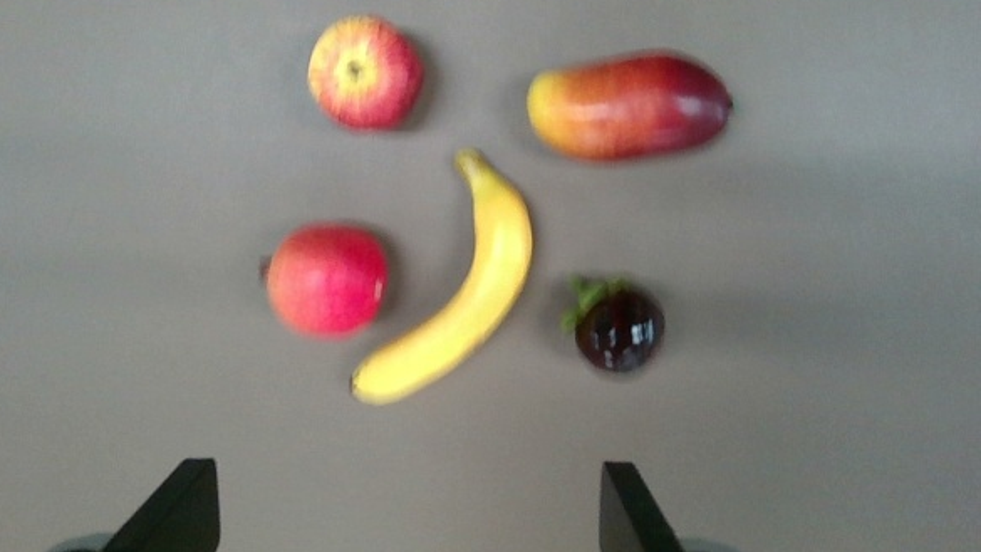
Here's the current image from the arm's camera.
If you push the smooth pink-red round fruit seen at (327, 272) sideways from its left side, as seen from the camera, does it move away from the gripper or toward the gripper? toward the gripper
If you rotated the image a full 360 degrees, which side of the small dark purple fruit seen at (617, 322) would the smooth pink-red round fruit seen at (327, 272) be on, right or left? left
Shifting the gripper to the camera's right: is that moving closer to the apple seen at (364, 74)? no
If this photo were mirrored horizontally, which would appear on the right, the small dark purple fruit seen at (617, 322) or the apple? the apple
